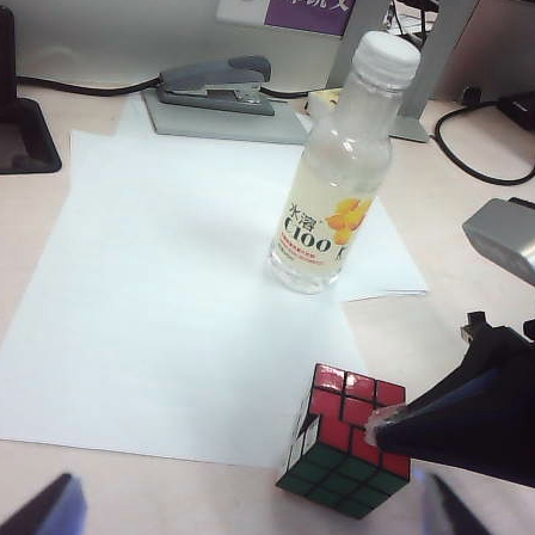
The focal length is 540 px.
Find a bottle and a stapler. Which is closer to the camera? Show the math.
Bottle: at (345, 159), depth ≈ 37.3 cm
Stapler: at (223, 85), depth ≈ 60.7 cm
Compare the depths: 37.3 < 60.7
Answer: bottle
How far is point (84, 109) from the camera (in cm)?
54.1
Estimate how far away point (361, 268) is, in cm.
50.1
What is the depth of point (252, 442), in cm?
34.2
